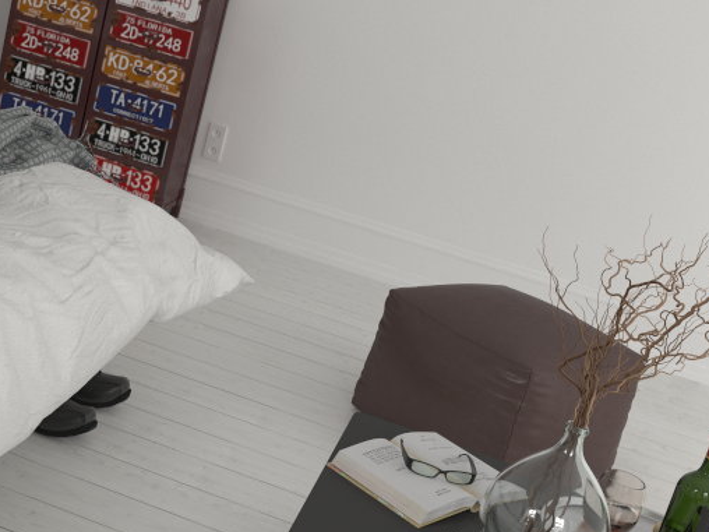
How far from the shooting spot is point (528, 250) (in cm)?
463

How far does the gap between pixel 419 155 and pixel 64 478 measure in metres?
2.33

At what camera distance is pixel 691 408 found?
4.30 m

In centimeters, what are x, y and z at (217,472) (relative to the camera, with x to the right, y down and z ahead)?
(-32, 48, 287)

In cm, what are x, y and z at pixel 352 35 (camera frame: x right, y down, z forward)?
(-1, -85, 456)

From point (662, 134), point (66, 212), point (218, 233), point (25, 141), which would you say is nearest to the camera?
point (66, 212)

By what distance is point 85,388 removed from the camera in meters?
2.98

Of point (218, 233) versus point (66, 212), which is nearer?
point (66, 212)

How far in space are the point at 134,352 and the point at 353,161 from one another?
1536mm

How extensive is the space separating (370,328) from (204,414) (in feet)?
3.64

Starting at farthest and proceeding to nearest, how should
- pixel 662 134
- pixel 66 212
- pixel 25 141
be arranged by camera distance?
pixel 662 134, pixel 25 141, pixel 66 212

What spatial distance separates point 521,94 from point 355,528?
2.66 meters

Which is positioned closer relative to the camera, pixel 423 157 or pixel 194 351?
pixel 194 351

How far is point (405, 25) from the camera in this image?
4518 mm

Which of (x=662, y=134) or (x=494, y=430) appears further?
(x=662, y=134)

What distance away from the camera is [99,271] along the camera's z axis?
253 centimetres

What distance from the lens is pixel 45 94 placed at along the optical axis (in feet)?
14.9

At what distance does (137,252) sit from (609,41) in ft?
7.52

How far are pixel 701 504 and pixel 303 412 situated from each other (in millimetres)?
1351

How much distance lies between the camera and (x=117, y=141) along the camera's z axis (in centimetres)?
453

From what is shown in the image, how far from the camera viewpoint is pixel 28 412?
217 cm

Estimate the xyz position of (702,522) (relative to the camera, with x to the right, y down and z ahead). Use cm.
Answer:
(59, 44, 222)

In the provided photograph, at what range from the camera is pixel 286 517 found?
2.77 m
